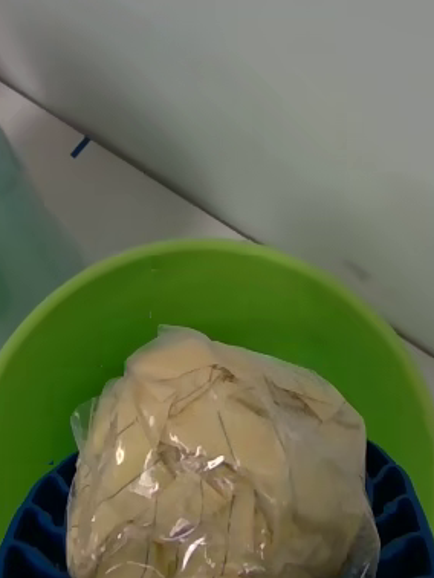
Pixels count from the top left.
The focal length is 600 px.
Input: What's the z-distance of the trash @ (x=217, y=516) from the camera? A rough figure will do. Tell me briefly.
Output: The camera sees the trash @ (x=217, y=516) at a depth of 4 in.
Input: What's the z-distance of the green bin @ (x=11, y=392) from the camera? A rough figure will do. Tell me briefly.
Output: The camera sees the green bin @ (x=11, y=392) at a depth of 9 in.
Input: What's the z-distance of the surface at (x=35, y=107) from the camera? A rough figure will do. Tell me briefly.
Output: The camera sees the surface at (x=35, y=107) at a depth of 20 in.
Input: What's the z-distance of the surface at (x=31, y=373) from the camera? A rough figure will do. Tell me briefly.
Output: The camera sees the surface at (x=31, y=373) at a depth of 9 in.
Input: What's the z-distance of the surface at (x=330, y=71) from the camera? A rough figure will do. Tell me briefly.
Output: The camera sees the surface at (x=330, y=71) at a depth of 10 in.
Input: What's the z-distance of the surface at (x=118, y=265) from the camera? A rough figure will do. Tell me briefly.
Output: The camera sees the surface at (x=118, y=265) at a depth of 9 in.
